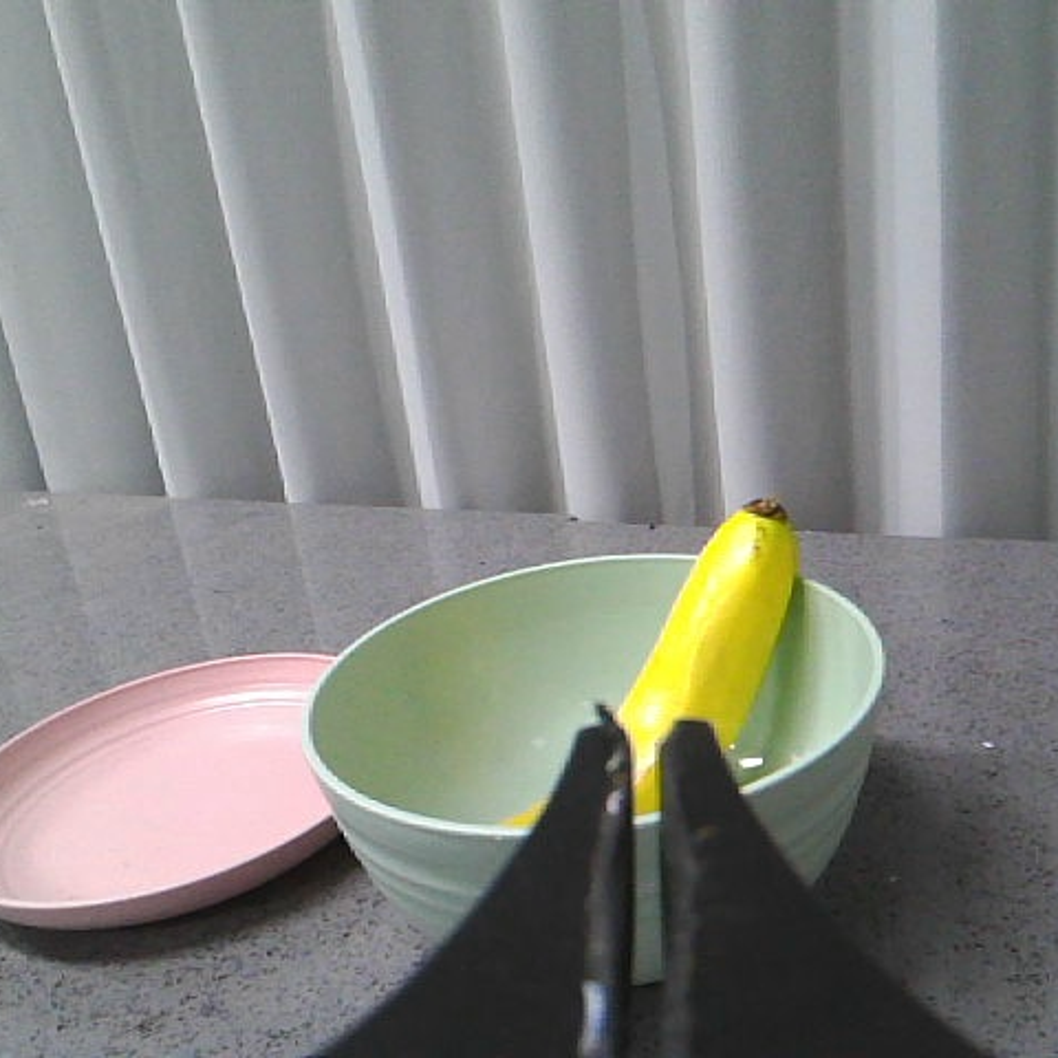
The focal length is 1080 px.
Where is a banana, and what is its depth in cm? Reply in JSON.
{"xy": [704, 666], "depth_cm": 40.0}
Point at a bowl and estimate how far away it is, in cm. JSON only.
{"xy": [446, 717], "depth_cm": 43.8}
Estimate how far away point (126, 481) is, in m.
1.000
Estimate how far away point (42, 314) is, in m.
0.938
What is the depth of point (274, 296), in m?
0.865
